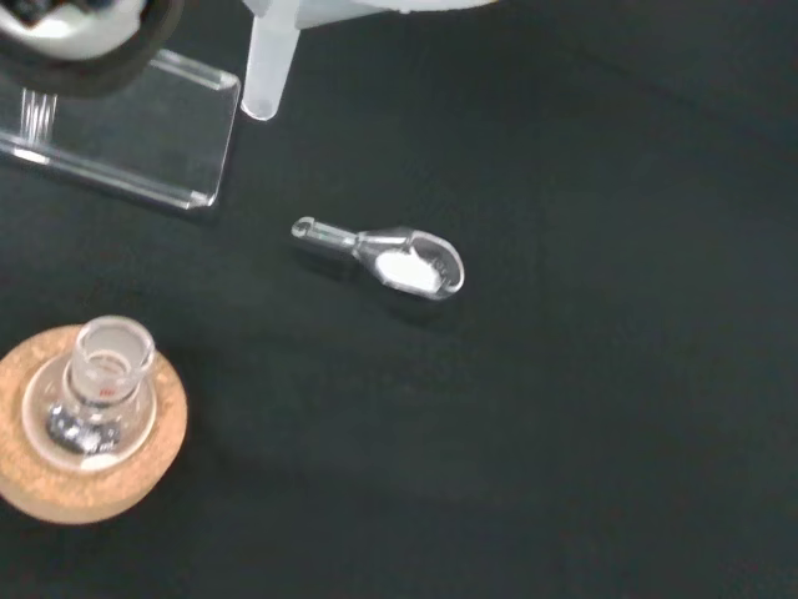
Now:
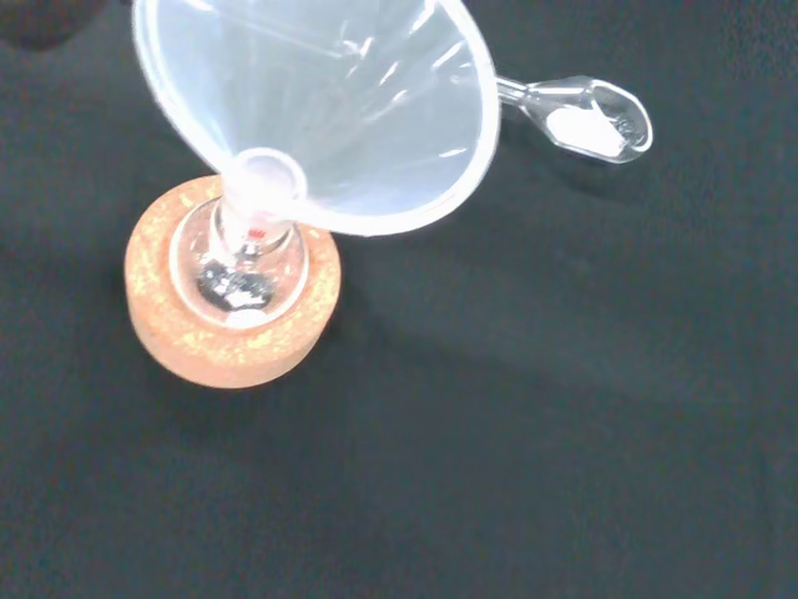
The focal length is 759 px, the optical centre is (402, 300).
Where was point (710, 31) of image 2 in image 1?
[512, 183]
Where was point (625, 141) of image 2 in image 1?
[441, 280]
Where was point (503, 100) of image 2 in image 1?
[337, 248]
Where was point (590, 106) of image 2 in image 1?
[411, 253]
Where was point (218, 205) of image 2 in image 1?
[70, 365]
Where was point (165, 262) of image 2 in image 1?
[18, 412]
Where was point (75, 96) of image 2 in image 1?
out of view
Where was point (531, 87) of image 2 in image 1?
[361, 236]
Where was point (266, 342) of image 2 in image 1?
[114, 483]
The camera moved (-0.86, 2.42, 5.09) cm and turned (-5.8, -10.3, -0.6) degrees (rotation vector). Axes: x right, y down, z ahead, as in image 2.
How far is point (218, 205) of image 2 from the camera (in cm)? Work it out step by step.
Same point in image 1: (70, 365)
Lens distortion: small
Without the rotation = (70, 365) rotated by (5.8, 10.3, 0.6) degrees = (223, 284)
Disparity in y = 284 - 205 = 79 px
Pixels from centre = 284 - 300 = -16 px
Depth = (focal length · move down - pixels from centre · move ahead) / disparity = (759 · 2.42 - (-16) · 5.09) / 79 = (1836.78 - (-81.44)) / 79 = 1918.22 / 79 = 24.3 cm
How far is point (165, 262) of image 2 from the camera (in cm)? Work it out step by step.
Same point in image 1: (18, 412)
Lens distortion: small
Without the rotation = (18, 412) rotated by (5.8, 10.3, 0.6) degrees = (179, 326)
Disparity in y = 326 - 262 = 64 px
Pixels from centre = 326 - 300 = 26 px
Depth = (focal length · move down - pixels from centre · move ahead) / disparity = (759 · 2.42 - 26 · 5.09) / 64 = (1836.78 - 132.34) / 64 = 1704.44 / 64 = 26.6 cm
